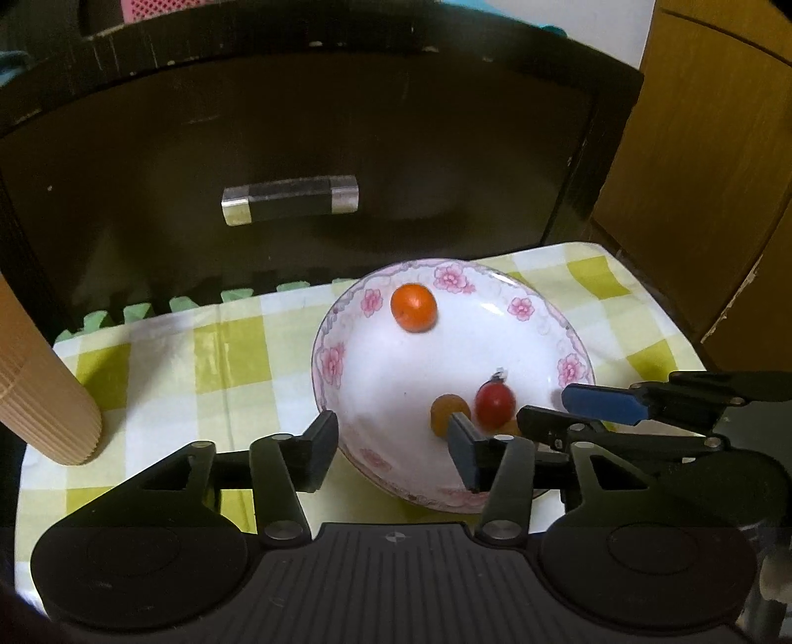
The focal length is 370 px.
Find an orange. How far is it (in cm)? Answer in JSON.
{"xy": [414, 307], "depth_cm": 24.7}
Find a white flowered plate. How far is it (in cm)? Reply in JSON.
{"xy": [342, 356], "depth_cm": 23.3}
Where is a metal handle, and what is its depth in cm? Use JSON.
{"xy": [289, 198], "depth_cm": 21.7}
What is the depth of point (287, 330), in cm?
26.1
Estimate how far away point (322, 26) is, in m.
0.149
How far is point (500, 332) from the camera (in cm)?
27.0
